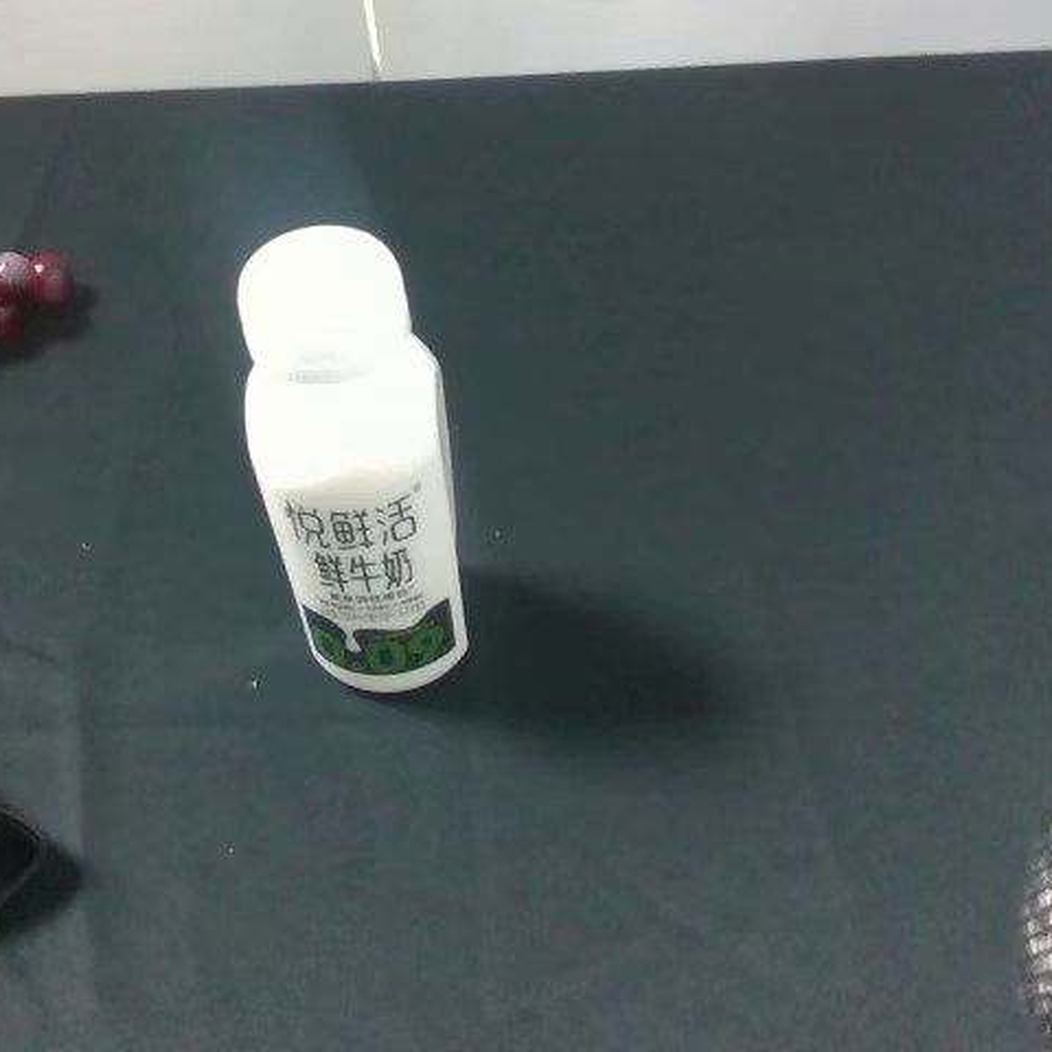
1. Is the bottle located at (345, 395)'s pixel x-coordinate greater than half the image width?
no
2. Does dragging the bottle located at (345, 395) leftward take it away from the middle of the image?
yes
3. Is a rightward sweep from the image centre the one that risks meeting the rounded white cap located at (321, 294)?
no
